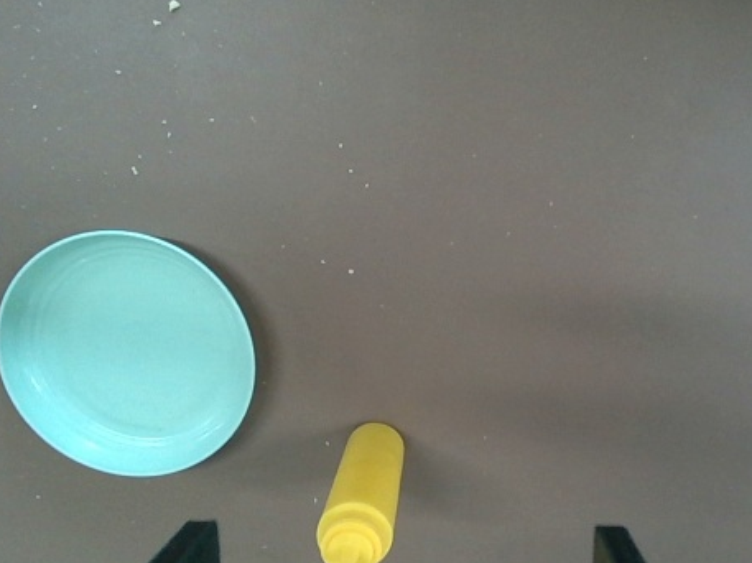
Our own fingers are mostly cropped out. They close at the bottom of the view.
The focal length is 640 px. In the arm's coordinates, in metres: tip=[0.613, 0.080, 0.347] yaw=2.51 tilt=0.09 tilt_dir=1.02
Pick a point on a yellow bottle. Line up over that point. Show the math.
Yellow bottle: pixel (354, 534)
Spot straight below the gripper: (433, 294)
Offset right in the picture: about -0.048 m
Offset up in the picture: about -0.121 m
Picture right, in the arm's axes = (cos(yaw), sin(yaw)) = (cos(2.51), sin(2.51)) = (-0.807, 0.590)
Picture up, in the arm's axes = (-sin(yaw), cos(yaw)) = (-0.590, -0.807)
Move = offset right * picture right + offset up * picture up = -0.048 * (-0.807, 0.590) + (-0.121) * (-0.590, -0.807) = (0.110, 0.069) m
New position = tip + move = (0.613, 0.080) + (0.110, 0.069) = (0.723, 0.149) m
Length of the move = sqrt(0.110^2 + 0.069^2) = 0.130 m
Lined up before the move (within 0.02 m)? 0.130 >= 0.02, so no
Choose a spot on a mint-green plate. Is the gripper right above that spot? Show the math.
Mint-green plate: pixel (124, 341)
Spot straight below the gripper: (433, 294)
Offset right in the picture: about -0.247 m
Offset up in the picture: about -0.035 m
Picture right, in the arm's axes = (cos(yaw), sin(yaw)) = (cos(2.51), sin(2.51)) = (-0.807, 0.590)
Picture up, in the arm's axes = (-sin(yaw), cos(yaw)) = (-0.590, -0.807)
Move = offset right * picture right + offset up * picture up = -0.247 * (-0.807, 0.590) + (-0.035) * (-0.590, -0.807) = (0.220, -0.117) m
New position = tip + move = (0.613, 0.080) + (0.220, -0.117) = (0.833, -0.037) m
Length of the move = sqrt(0.220^2 + (-0.117)^2) = 0.249 m
Lined up (within 0.02 m)? 0.249 >= 0.02, so no
